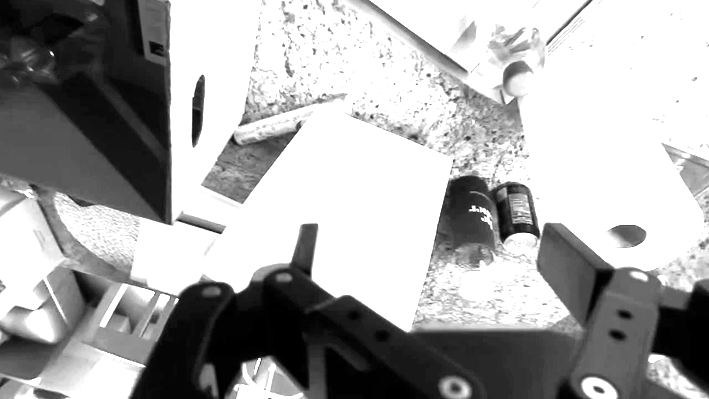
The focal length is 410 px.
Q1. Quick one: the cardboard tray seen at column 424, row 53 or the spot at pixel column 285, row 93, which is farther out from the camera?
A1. the spot at pixel column 285, row 93

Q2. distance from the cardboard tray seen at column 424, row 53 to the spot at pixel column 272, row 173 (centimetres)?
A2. 26.5 cm

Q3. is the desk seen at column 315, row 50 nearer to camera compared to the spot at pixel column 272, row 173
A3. no

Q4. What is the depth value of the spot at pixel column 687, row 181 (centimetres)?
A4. 65.3 cm

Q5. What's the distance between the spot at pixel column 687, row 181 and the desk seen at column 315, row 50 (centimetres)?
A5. 62.6 cm

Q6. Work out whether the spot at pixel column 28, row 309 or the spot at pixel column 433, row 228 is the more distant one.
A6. the spot at pixel column 28, row 309

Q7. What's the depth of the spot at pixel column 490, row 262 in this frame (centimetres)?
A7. 62.9 cm

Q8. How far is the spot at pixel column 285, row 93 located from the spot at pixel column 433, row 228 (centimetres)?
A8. 34.0 cm

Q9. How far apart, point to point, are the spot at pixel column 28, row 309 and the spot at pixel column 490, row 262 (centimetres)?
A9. 124.5 cm

